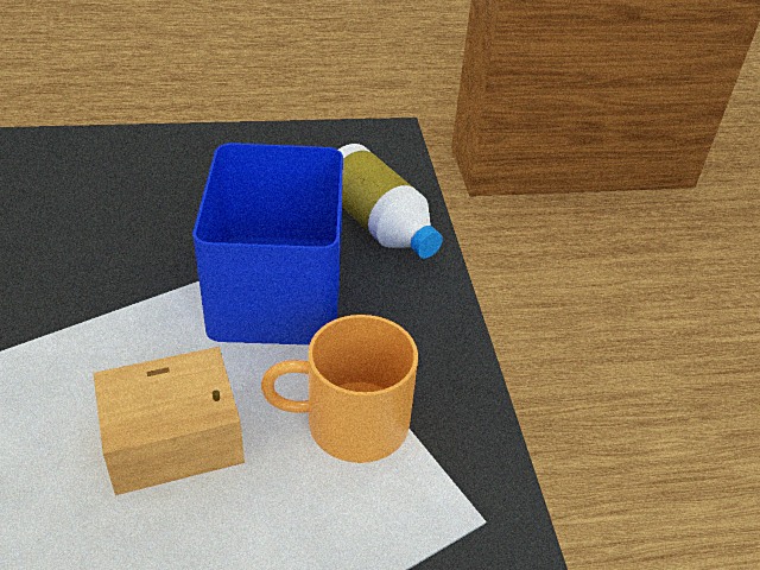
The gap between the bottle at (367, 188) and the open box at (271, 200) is 2.4 cm.
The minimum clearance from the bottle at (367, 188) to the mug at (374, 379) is 15.4 cm.
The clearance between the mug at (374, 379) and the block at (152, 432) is 2.3 cm.
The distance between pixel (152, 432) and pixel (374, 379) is 19.2 cm.
